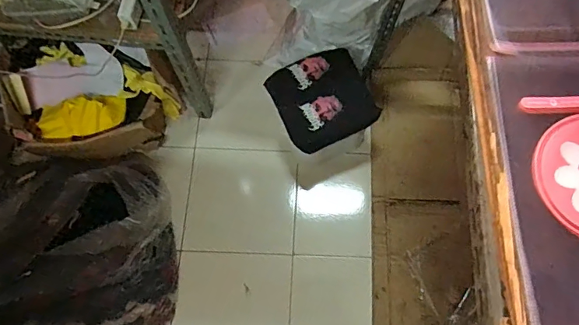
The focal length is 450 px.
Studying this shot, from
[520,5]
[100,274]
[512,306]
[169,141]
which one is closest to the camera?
[512,306]

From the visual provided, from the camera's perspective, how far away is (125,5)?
974 mm

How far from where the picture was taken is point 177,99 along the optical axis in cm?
133.6

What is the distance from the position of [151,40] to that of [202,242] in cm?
53.3

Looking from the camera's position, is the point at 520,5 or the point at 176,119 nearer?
the point at 520,5

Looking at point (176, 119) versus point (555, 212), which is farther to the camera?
point (176, 119)

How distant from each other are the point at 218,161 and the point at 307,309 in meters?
0.489

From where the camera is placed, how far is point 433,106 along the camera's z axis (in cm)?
135.7

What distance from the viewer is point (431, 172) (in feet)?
4.225

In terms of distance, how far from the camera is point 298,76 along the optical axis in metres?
1.226

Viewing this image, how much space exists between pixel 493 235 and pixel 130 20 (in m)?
0.833

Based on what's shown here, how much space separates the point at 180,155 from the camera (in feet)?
4.365

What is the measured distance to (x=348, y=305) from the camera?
46.15 inches

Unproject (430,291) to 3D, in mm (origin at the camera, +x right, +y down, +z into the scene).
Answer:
(370, 337, 1154)

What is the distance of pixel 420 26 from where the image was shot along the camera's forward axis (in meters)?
1.324

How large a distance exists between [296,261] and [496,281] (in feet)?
2.446

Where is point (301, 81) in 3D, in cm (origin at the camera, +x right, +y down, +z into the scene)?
(3.4, -22.0, 122.7)

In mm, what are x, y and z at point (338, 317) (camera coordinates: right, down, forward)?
(128, 406, 1166)

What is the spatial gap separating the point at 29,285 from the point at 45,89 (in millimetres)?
539

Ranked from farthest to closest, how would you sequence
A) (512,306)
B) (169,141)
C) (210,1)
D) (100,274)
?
(210,1) > (169,141) > (100,274) > (512,306)

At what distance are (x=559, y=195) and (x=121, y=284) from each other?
1.026 m

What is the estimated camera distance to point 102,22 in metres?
1.055

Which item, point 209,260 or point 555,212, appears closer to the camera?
point 555,212
